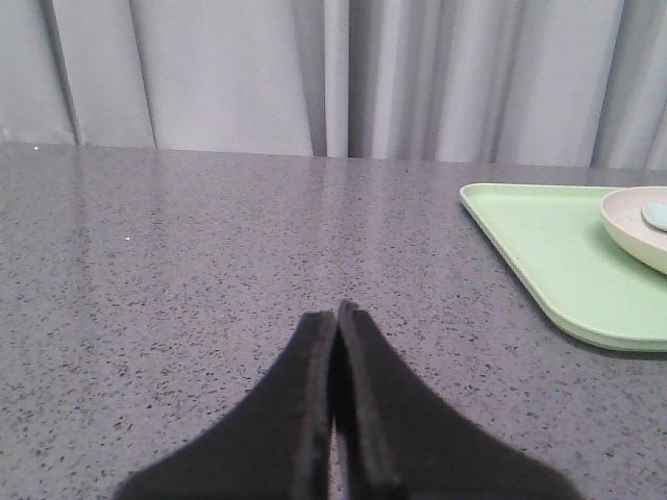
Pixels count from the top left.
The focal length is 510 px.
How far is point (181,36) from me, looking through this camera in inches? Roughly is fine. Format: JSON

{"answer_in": 23}

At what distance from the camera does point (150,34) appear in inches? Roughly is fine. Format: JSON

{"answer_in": 23}

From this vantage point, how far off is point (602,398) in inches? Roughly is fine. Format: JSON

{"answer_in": 9}

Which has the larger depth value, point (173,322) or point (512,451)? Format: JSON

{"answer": "point (173,322)"}

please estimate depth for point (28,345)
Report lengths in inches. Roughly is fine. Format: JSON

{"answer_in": 10}

